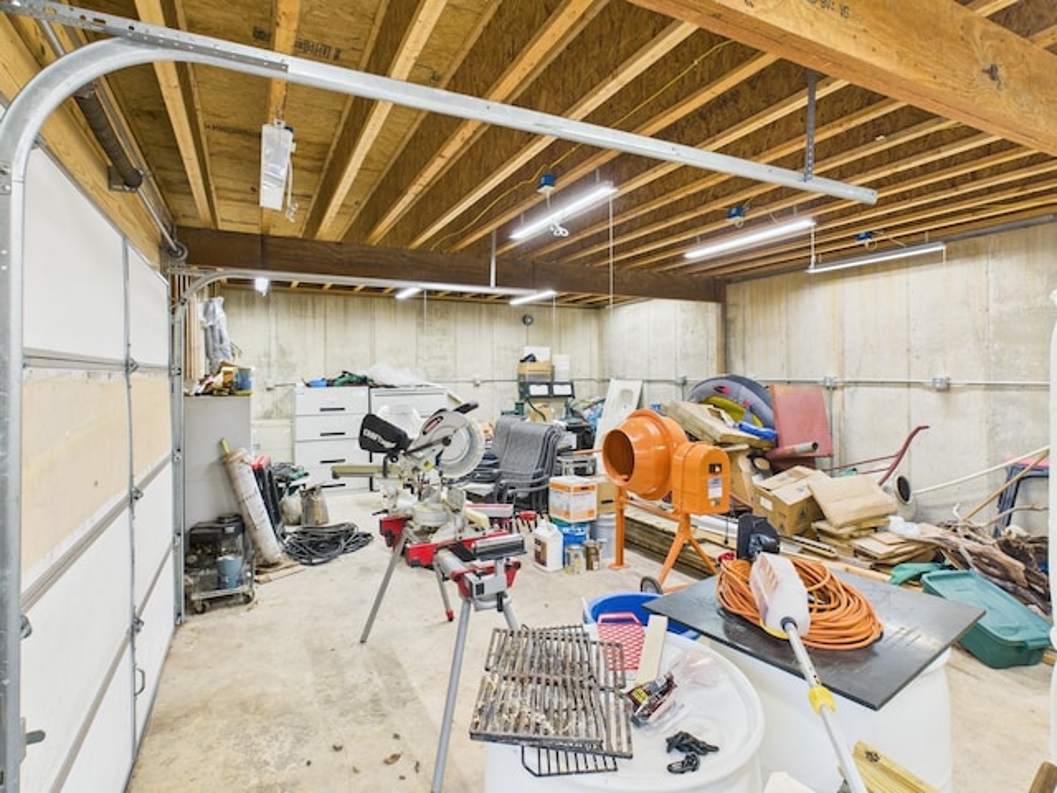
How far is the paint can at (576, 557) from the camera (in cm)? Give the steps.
Edges: (575, 544), (575, 573)
True size ~ 23.4 cm
Size in the image = 573 - 544 = 29 px
Focal length ~ 520 px
Distance = focal length * true size / size in the image = 520 * 23.4 / 29 = 419.6 cm
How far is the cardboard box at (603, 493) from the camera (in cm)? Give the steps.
Edges: (604, 475), (606, 514)
True size ~ 34.5 cm
Size in the image = sqrt((606 - 604)**2 + (514 - 475)**2) = 39 px
Distance = focal length * true size / size in the image = 520 * 34.5 / 39 = 460.0 cm
